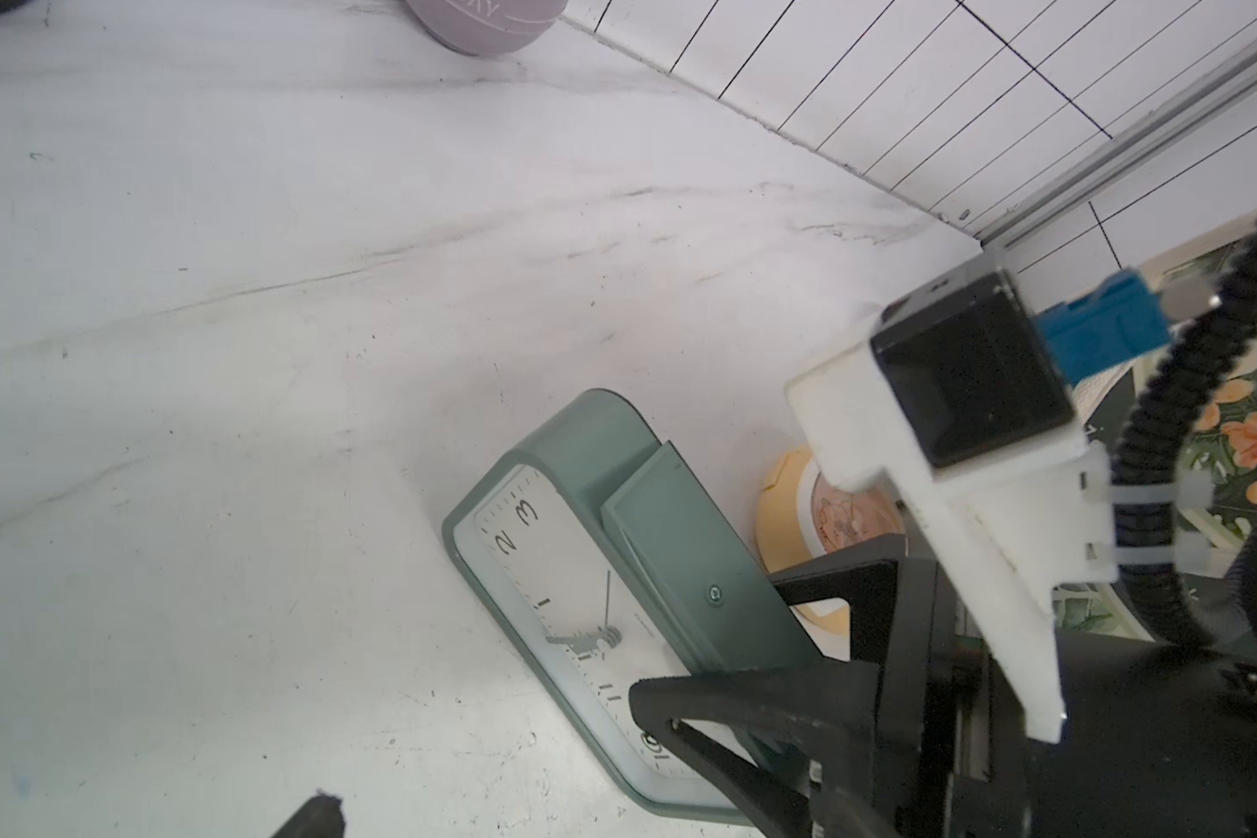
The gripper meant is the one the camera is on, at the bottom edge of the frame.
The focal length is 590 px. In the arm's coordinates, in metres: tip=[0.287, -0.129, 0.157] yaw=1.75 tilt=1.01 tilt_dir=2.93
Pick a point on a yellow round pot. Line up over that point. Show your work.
Yellow round pot: at (790, 505)
Going straight down, the gripper lands at: (362, 798)
Gap right in the image ≈ 0.200 m
Gap up in the image ≈ 0.133 m
Image right, in the arm's axes = (cos(yaw), sin(yaw)) = (cos(1.75), sin(1.75)) = (-0.178, 0.984)
Image up, in the arm's axes = (-sin(yaw), cos(yaw)) = (-0.984, -0.178)
Move = gap right · image right + gap up · image up = 0.200 · (-0.178, 0.984) + 0.133 · (-0.984, -0.178) = (-0.166, 0.173) m
Goal = tip + move = (0.287, -0.129) + (-0.166, 0.173) = (0.121, 0.044) m
Length of the move = √((-0.166)² + 0.173²) = 0.240 m
Lined up already (within 0.02 m)? 0.240 ≥ 0.02, so no
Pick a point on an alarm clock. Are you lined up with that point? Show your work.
Alarm clock: at (555, 570)
Going straight down, the gripper lands at: (362, 798)
Gap right in the image ≈ 0.046 m
Gap up in the image ≈ 0.070 m
Image right, in the arm's axes = (cos(yaw), sin(yaw)) = (cos(1.75), sin(1.75)) = (-0.178, 0.984)
Image up, in the arm's axes = (-sin(yaw), cos(yaw)) = (-0.984, -0.178)
Move = gap right · image right + gap up · image up = 0.046 · (-0.178, 0.984) + 0.070 · (-0.984, -0.178) = (-0.077, 0.033) m
Goal = tip + move = (0.287, -0.129) + (-0.077, 0.033) = (0.210, -0.096) m
Length of the move = √((-0.077)² + 0.033²) = 0.084 m
Lined up (within 0.02 m)? 0.084 ≥ 0.02, so no
